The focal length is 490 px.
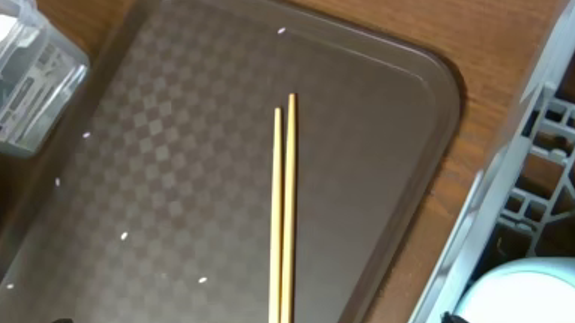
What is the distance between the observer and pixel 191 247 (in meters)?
0.38

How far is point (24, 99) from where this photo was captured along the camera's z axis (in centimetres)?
39.2

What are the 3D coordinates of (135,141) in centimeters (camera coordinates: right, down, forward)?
(-13.1, -1.6, 41.5)

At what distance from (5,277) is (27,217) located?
0.06 metres

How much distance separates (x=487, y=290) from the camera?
0.840 ft

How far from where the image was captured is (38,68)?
38.8cm

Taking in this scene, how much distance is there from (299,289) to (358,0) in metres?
0.23

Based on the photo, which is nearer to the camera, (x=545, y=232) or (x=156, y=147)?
(x=545, y=232)

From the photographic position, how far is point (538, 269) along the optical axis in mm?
242

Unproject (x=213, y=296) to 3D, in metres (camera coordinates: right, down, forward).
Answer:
(-0.056, 0.103, 0.364)

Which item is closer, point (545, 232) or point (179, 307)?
point (545, 232)

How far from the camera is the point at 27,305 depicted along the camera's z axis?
0.40m

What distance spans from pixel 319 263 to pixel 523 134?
6.40 inches

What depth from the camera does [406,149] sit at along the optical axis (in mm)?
361

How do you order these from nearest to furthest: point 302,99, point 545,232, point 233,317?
1. point 545,232
2. point 233,317
3. point 302,99

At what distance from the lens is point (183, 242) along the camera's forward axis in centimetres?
38.1

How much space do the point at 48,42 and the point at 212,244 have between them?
0.21 metres

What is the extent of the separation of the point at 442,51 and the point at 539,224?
0.14 metres

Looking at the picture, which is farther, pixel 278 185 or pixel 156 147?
pixel 156 147

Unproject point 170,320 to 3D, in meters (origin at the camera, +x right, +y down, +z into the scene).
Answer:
(-0.091, 0.123, 0.367)

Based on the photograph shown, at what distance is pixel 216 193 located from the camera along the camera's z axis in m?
0.39

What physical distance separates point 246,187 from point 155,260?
9.5cm

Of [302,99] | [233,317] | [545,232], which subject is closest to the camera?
[545,232]
